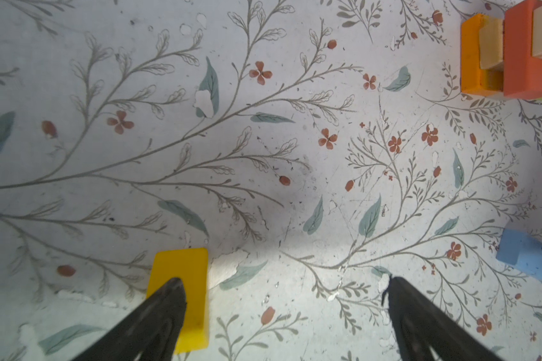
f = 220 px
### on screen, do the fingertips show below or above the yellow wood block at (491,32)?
below

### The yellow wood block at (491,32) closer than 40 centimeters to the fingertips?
yes

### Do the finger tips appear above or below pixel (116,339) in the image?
above

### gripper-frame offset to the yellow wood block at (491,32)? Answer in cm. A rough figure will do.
16 centimeters to the right, 10 centimeters up and 13 centimeters forward

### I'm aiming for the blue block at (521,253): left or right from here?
right

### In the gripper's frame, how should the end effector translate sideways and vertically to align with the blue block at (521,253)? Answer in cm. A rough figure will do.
20 centimeters to the right and 6 centimeters down

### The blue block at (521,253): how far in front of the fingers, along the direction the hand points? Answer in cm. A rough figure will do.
roughly 7 centimeters

